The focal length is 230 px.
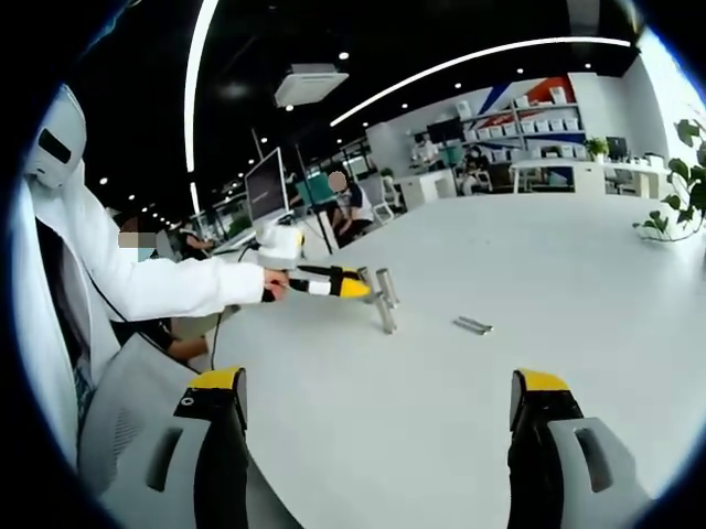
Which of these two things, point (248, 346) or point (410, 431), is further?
point (248, 346)

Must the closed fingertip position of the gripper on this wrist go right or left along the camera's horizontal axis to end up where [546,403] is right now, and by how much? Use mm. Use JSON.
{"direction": "right", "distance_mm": 60}

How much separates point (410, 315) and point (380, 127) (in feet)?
19.65

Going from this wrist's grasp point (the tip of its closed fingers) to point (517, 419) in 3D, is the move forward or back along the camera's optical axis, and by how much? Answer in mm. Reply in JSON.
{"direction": "back", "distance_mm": 63}

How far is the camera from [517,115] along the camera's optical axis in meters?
3.41

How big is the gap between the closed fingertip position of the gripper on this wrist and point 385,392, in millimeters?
125

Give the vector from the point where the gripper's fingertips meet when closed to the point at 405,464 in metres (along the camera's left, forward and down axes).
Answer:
(-0.028, 0.018, 0.102)

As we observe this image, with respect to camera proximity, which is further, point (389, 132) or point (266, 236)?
point (389, 132)

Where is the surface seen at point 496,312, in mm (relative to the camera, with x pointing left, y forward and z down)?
(-178, 283, 59)

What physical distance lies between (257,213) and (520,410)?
1046 mm

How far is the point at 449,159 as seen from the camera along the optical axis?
11.823ft

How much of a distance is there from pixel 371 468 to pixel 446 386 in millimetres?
113

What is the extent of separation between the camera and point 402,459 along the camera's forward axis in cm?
14.9

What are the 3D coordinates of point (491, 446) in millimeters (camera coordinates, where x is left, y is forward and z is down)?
(-102, 130, 146)

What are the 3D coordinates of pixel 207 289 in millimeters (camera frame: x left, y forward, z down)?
(234, 285, 29)

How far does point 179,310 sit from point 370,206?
2.46m

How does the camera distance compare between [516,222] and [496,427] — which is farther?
[516,222]

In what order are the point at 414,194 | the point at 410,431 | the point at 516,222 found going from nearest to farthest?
1. the point at 410,431
2. the point at 516,222
3. the point at 414,194

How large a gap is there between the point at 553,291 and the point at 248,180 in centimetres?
113.1

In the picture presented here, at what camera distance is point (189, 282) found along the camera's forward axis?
0.27 m

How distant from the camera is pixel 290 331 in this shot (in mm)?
402

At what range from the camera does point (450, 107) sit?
4.33m

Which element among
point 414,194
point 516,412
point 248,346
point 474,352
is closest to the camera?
point 516,412

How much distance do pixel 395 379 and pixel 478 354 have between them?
9.9 centimetres

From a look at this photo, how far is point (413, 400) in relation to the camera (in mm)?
207

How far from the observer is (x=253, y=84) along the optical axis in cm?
220.6

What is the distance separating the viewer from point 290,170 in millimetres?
1966
